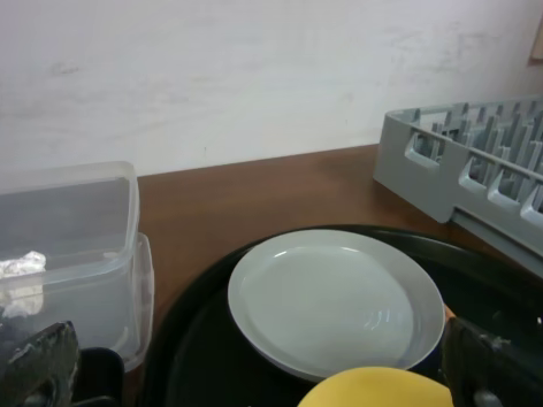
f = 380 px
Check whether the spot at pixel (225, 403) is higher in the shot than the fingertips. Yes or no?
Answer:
No.
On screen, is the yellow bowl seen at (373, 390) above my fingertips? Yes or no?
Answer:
No.
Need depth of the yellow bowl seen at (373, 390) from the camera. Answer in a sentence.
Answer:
The camera is 22.8cm from the yellow bowl seen at (373, 390).
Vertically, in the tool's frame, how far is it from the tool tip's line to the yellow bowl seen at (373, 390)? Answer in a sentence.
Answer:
Offset is 12.8cm down.
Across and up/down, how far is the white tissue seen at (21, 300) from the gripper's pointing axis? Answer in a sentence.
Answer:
The in-plane displacement from the gripper axis to the white tissue seen at (21, 300) amounts to 14.8cm left and 7.9cm down.
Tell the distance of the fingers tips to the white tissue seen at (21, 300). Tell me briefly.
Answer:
About 20.0cm from the white tissue seen at (21, 300).
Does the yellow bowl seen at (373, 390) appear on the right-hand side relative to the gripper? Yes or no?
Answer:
yes
